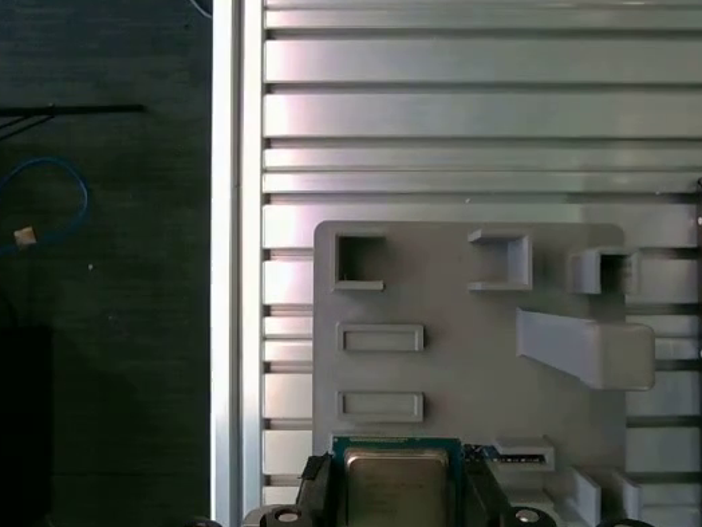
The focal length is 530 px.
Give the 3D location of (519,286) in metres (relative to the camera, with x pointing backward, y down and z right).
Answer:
(-0.327, 0.014, 0.105)

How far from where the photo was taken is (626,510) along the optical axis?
0.330 meters

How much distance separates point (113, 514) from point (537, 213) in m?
1.244

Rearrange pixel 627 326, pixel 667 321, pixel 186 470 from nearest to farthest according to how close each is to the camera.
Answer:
pixel 627 326 < pixel 667 321 < pixel 186 470

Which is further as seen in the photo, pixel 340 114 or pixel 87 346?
pixel 87 346

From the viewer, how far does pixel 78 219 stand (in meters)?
1.260

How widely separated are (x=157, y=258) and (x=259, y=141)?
949mm

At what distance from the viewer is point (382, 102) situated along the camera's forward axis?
0.381 m

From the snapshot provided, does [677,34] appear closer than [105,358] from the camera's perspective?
Yes

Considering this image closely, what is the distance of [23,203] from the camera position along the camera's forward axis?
4.154ft

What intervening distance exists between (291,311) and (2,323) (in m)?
1.165

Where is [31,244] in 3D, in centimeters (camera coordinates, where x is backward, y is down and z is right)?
(-125.9, -4.4, -75.1)

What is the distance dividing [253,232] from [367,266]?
85 millimetres

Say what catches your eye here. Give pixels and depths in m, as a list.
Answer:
- cpu [397,500]: 0.147 m
- grey fixture plate [446,345]: 0.366 m

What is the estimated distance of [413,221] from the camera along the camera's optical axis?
0.371m

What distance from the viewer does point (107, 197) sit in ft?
4.137

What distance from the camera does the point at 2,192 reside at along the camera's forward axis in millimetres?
1268

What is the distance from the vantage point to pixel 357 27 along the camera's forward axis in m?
0.385
